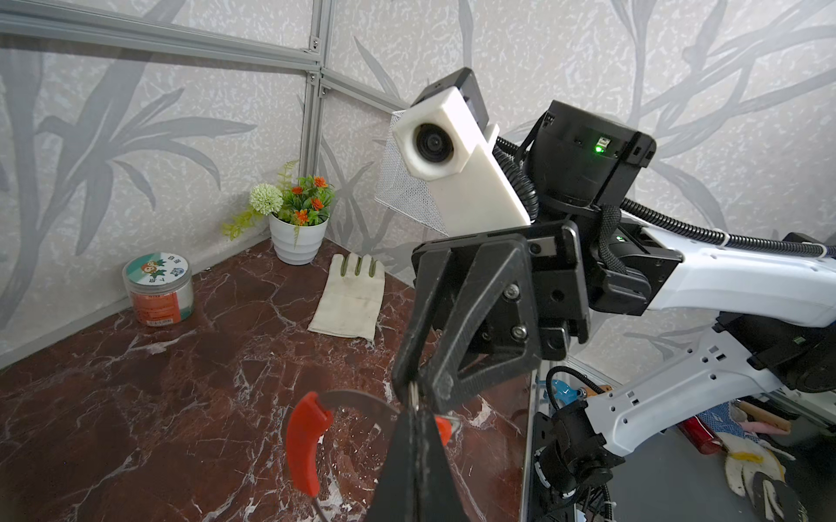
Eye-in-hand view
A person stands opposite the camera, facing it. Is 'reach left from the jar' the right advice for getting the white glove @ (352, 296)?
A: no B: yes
B
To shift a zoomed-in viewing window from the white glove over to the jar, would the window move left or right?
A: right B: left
B
